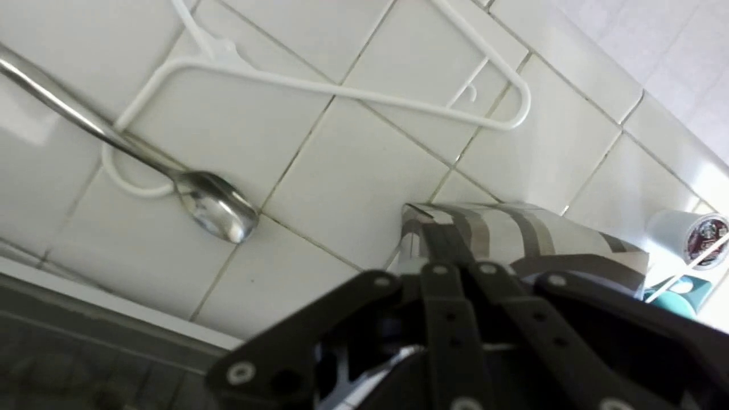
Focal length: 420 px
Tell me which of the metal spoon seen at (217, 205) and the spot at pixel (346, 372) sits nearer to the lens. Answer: spot at pixel (346, 372)
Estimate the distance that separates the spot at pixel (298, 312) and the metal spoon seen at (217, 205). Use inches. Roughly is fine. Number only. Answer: 8
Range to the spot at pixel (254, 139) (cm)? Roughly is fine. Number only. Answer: 31
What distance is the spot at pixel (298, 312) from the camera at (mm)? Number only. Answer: 106
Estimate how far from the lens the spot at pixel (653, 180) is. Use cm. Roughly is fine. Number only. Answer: 38
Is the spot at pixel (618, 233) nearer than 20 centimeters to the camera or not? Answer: no
